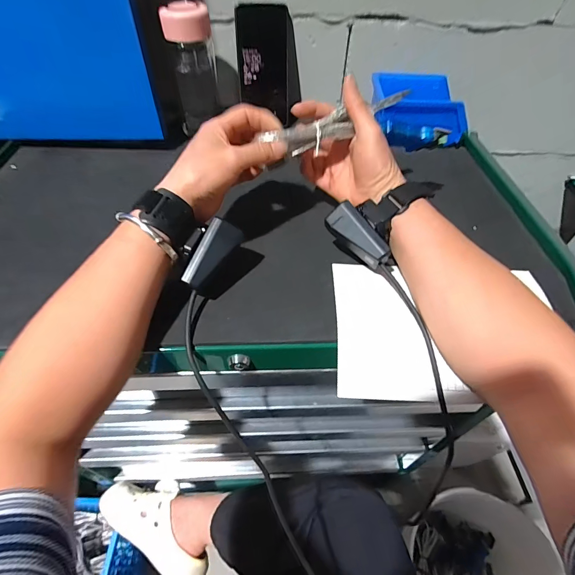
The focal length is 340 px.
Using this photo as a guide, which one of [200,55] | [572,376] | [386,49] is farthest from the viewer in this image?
[386,49]

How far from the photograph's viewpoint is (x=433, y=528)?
81.7cm

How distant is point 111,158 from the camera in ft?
1.614

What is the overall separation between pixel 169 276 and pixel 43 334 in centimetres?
10.4

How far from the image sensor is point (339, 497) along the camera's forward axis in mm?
430

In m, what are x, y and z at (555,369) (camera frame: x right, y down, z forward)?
(0.182, 0.056, 0.229)

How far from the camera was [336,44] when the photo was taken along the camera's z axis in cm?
53.7

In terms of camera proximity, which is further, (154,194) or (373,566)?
(373,566)

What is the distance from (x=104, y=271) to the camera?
26.1 centimetres

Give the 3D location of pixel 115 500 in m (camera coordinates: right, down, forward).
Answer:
(-0.334, 0.413, 0.655)

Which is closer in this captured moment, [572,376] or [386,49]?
[572,376]

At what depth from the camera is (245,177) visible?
38.5cm

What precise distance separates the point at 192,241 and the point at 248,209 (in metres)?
0.142

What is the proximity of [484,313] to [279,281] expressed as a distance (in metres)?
0.186

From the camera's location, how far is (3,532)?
17.1 cm

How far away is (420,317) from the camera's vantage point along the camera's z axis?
0.310 m

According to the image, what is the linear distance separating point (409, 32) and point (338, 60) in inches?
4.47

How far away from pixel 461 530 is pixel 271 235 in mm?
881

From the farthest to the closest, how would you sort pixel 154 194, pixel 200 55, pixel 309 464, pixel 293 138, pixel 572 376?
pixel 309 464
pixel 200 55
pixel 293 138
pixel 154 194
pixel 572 376

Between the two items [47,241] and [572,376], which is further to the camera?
[47,241]

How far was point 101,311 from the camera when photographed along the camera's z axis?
0.247 m

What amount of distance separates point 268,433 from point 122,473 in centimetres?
44.6

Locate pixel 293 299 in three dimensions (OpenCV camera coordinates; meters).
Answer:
(0.006, 0.012, 0.336)
